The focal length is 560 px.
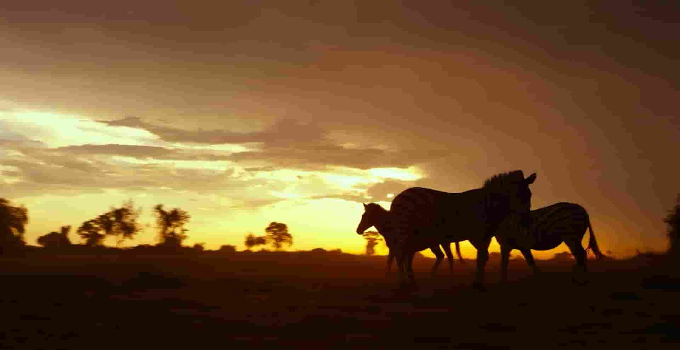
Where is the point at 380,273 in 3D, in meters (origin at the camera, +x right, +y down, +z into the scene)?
(1.70, 4.12, 23.30)

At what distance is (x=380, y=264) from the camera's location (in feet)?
106

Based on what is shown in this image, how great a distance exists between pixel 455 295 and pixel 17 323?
31.1ft

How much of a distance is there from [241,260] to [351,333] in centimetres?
2284

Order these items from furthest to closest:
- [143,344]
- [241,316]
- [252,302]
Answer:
[252,302], [241,316], [143,344]

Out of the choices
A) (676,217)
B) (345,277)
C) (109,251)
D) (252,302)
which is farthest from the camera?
(109,251)

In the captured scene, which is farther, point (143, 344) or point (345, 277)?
point (345, 277)

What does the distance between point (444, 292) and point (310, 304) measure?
14.1ft

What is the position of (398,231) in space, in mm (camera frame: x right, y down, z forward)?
(1647, 1597, 15727)

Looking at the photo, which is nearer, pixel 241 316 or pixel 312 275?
pixel 241 316

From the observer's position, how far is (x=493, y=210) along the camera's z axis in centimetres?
1491

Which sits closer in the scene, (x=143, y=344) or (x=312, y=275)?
(x=143, y=344)

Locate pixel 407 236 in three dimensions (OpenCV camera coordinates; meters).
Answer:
(1.89, 1.71, 15.56)

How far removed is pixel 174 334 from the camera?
28.1 ft

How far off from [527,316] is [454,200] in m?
5.45

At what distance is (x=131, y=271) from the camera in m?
19.6

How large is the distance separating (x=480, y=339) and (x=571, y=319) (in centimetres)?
288

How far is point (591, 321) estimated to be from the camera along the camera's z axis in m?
9.95

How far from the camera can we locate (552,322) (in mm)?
9742

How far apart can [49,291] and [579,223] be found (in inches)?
603

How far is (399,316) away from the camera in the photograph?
10.4 m

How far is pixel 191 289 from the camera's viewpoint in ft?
49.9

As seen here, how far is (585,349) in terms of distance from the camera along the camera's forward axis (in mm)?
7477
